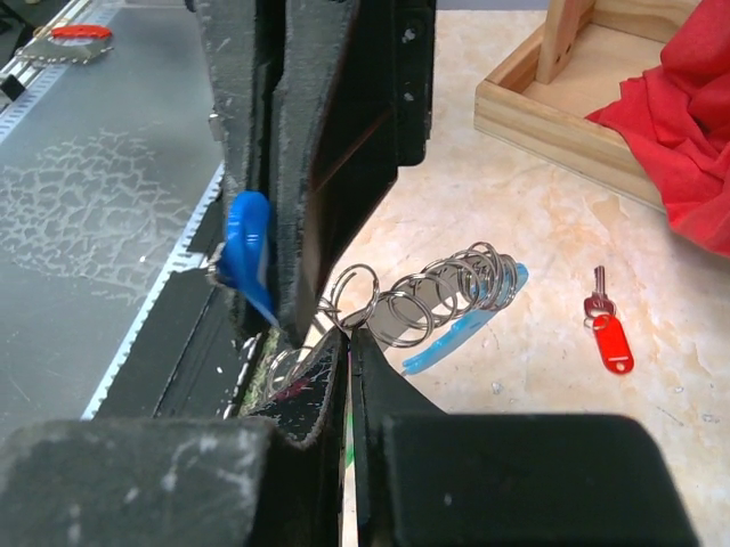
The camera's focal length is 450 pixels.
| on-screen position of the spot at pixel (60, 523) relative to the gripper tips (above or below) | below |
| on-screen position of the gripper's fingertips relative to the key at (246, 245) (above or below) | below |
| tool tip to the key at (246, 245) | 0.073 meters |
